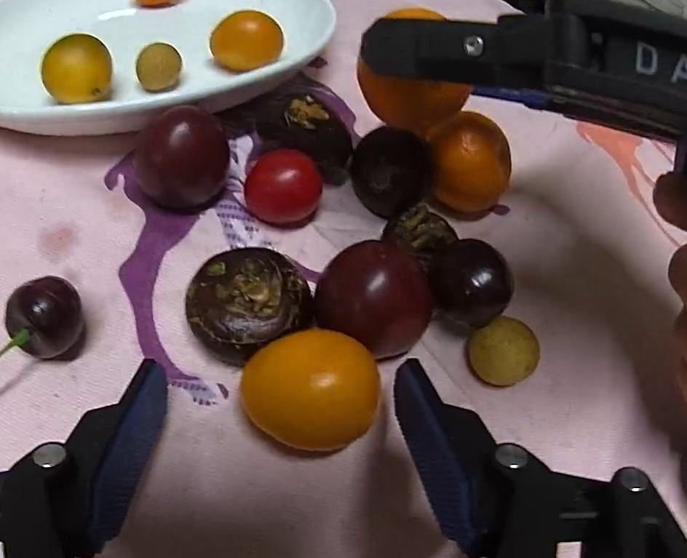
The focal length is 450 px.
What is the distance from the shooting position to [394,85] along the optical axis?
0.135 m

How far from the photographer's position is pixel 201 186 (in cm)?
16.4

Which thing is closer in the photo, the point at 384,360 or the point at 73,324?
the point at 73,324

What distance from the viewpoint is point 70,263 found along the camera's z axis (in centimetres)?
14.9

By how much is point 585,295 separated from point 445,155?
3.62 inches

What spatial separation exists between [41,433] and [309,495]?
0.282 feet

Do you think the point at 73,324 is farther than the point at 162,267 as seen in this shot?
No

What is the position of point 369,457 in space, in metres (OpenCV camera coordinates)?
(0.009, 0.056, 0.132)

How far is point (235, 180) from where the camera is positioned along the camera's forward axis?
0.191m

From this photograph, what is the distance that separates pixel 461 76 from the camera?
0.358 feet

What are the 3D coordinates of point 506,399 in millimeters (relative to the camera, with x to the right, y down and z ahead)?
(60, 44, 152)

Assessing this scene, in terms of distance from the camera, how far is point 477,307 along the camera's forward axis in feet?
0.467

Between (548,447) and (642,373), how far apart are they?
0.209ft

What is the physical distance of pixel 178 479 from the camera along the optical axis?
11.7cm

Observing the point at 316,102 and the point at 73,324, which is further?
the point at 316,102

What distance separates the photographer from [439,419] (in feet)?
0.309

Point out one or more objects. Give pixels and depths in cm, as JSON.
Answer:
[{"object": "yellow-orange fruit", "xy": [311, 388], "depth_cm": 11.1}, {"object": "white oval plate", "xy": [17, 47], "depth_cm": 21.5}, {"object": "red tomato", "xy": [284, 185], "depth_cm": 16.5}, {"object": "longan", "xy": [503, 351], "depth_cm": 14.4}, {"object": "orange", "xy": [470, 160], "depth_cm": 18.1}, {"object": "stemmed cherry", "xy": [44, 317], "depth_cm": 11.4}]

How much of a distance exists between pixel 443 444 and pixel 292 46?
251 mm
